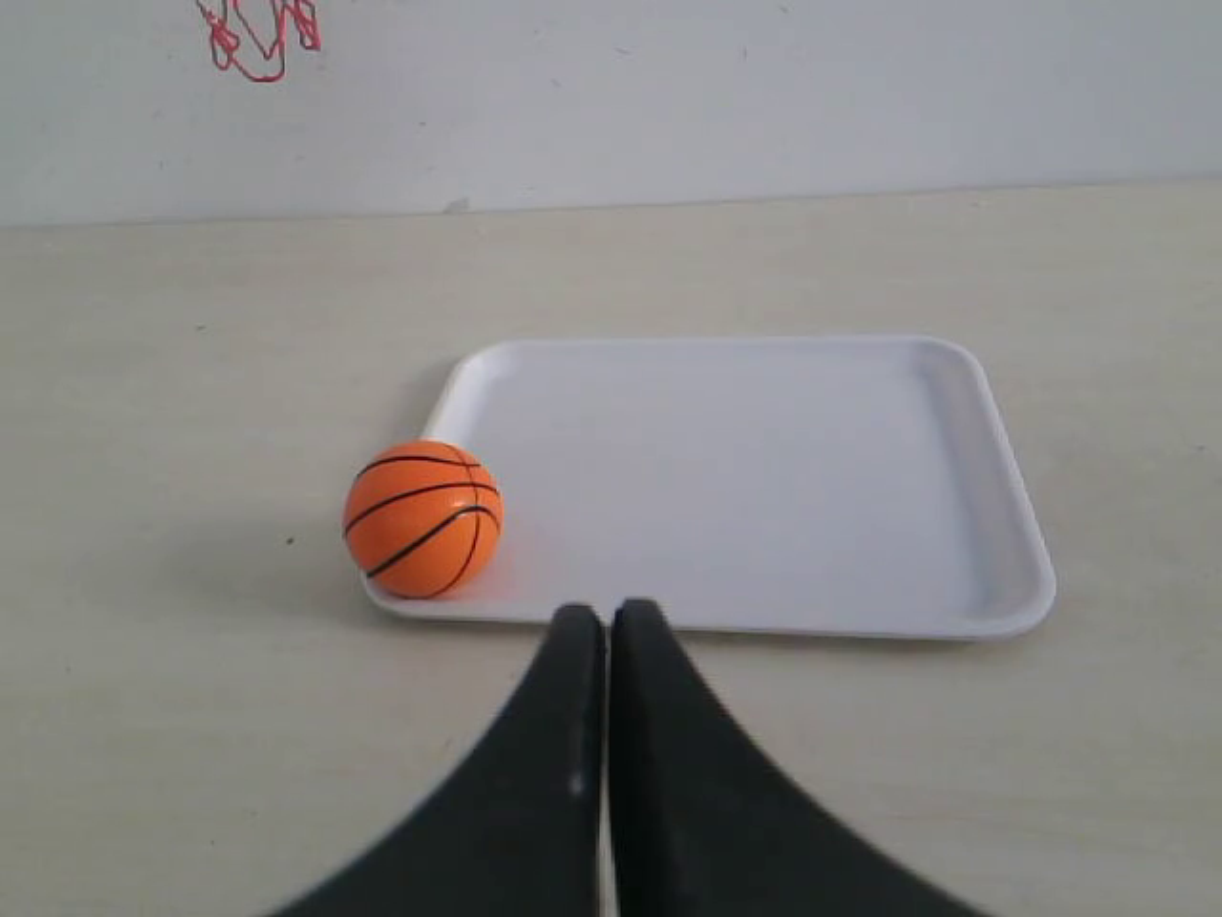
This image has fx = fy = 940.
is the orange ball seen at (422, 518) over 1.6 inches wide yes
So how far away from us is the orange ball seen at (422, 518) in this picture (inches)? Depth: 13 inches.
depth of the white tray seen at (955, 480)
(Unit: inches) It's about 15 inches away.
